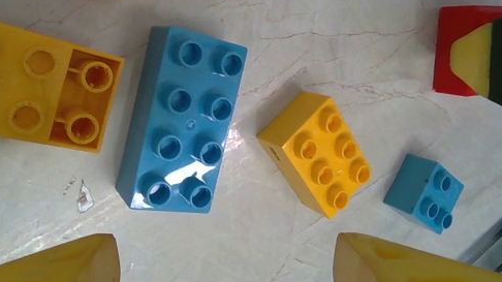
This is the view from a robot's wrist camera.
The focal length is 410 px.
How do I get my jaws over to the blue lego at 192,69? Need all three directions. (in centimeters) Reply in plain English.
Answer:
1.1 centimetres left, 2.1 centimetres up and 6.3 centimetres forward to reach the blue lego at 192,69.
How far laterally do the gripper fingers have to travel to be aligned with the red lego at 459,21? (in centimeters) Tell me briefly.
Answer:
12.8 centimetres right, more or less.
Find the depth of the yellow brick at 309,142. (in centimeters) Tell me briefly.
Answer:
Around 16.6 centimetres.
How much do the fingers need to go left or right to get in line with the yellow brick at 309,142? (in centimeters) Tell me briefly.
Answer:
For the yellow brick at 309,142: 3.5 centimetres right.
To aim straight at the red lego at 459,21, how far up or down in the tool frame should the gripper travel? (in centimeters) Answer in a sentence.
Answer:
That's 1.6 centimetres up, gripper frame.
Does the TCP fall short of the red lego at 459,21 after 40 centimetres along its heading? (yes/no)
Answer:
No
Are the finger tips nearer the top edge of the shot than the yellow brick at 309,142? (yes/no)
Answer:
No.
